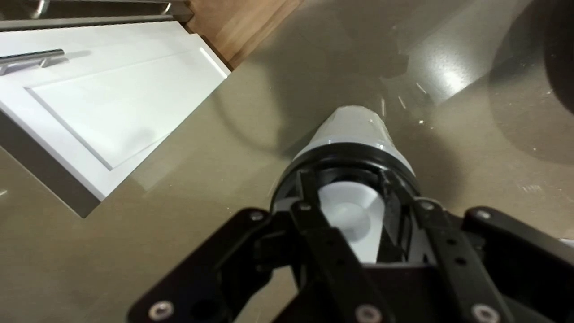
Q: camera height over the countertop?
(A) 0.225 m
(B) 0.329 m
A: (B) 0.329 m
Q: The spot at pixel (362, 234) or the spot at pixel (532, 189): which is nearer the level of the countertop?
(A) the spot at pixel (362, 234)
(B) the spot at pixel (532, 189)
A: (B) the spot at pixel (532, 189)
